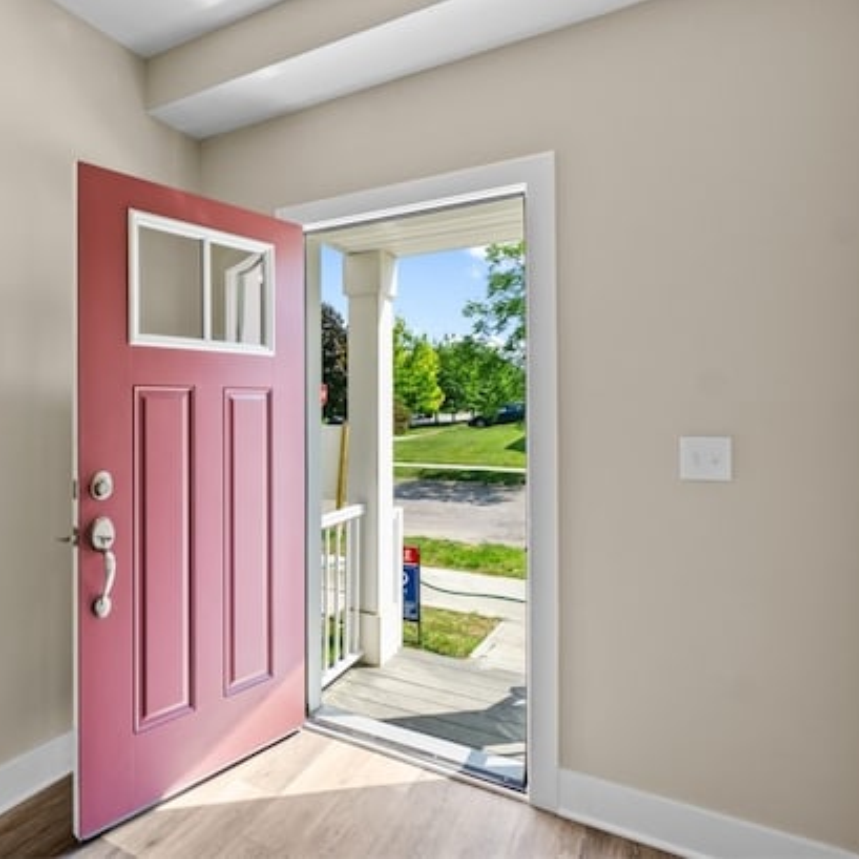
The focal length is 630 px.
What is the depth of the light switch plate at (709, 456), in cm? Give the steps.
Edges: (678, 459), (732, 459)
True size ~ 14.6 cm
Size in the image = 732 - 678 = 54 px
Depth = focal length * true size / size in the image = 630 * 14.6 / 54 = 170.3 cm
